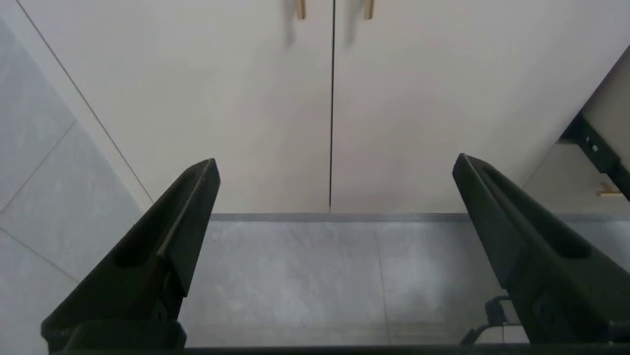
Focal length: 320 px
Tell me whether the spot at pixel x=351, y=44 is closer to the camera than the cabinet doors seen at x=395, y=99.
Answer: yep
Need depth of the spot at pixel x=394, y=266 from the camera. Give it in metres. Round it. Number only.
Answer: 0.73
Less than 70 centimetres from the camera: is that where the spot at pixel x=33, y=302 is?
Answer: yep
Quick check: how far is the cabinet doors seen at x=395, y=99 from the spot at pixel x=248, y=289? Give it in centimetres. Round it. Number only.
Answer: 49
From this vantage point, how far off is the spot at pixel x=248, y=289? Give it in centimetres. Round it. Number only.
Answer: 69
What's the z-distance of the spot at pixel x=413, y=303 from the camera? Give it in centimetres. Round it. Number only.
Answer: 67
